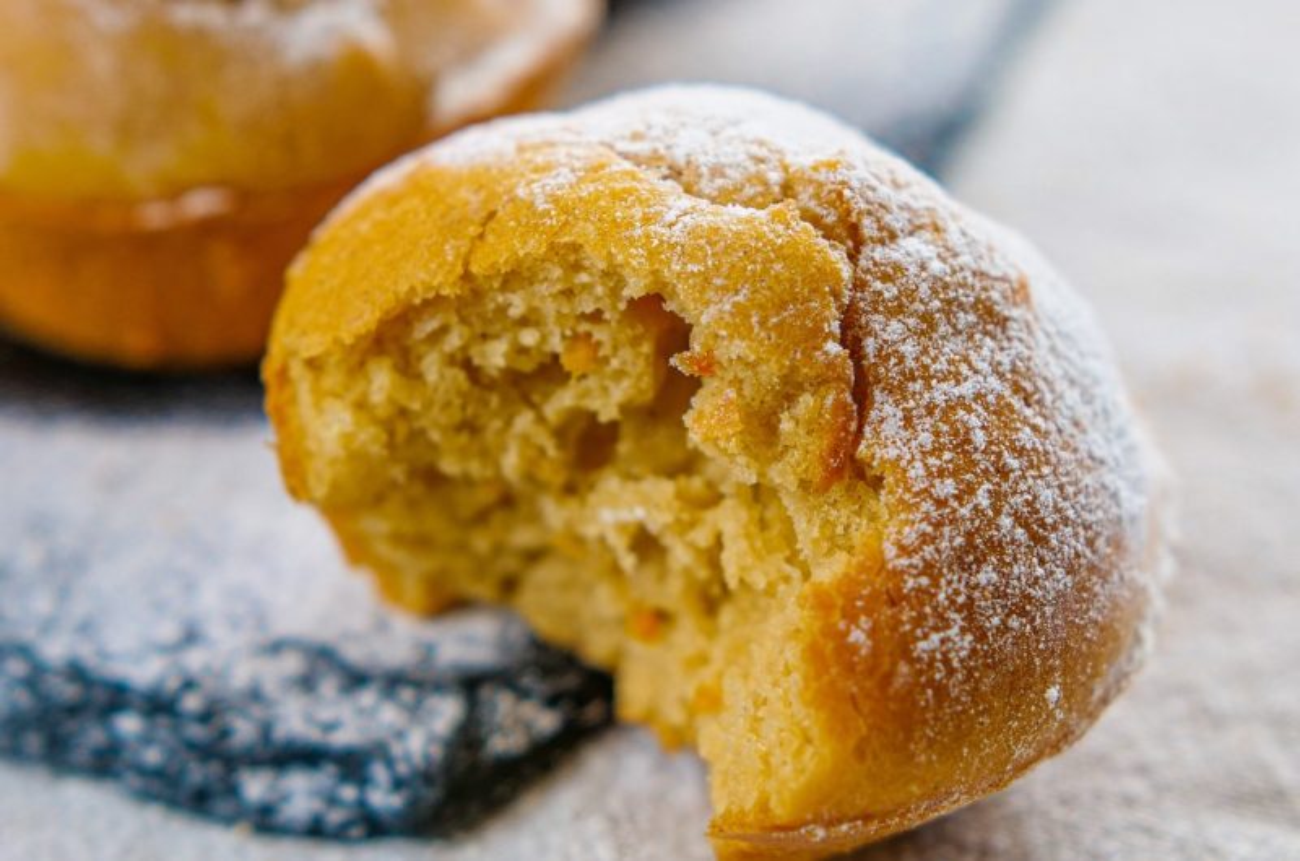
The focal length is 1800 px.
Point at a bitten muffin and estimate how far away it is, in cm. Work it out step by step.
Pixel: (732, 444)
Endpoints: (322, 229), (1135, 665)
Apparent size = sqrt((1135 - 322)**2 + (665 - 229)**2) = 923 px
Real size ~ 6.6 cm
Distance from the camera = focal length * real size / apparent size = 1800 * 6.6 / 923 = 12.9 cm
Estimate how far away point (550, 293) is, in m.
0.130
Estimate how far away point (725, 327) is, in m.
0.122
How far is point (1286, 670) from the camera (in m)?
0.158
